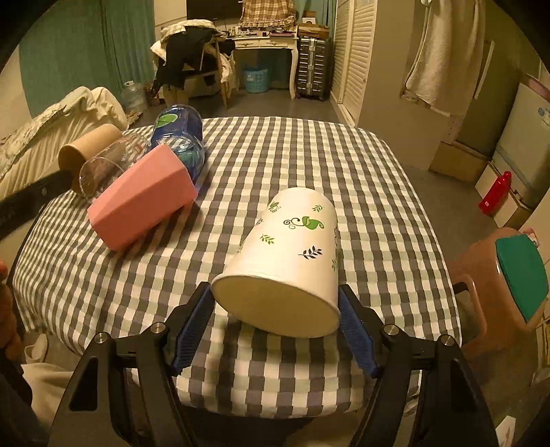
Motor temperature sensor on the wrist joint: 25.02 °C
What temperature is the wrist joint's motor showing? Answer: 25.02 °C
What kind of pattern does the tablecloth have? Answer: It has a dark and white checked pattern.
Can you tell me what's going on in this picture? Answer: A black two-fingered gripper is at a printed cup on a cloth-covered round table, with other containers lying to the left and a cluttered room behind.
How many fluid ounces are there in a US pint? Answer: There are 16 US fluid ounces in a US pint.
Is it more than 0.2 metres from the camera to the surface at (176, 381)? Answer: nope
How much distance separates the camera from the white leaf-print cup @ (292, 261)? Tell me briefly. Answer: The white leaf-print cup @ (292, 261) has a depth from the camera of 0.092 metres.
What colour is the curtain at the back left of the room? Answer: Green
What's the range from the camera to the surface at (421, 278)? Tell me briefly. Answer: The surface at (421, 278) is at a depth of 0.156 metres.
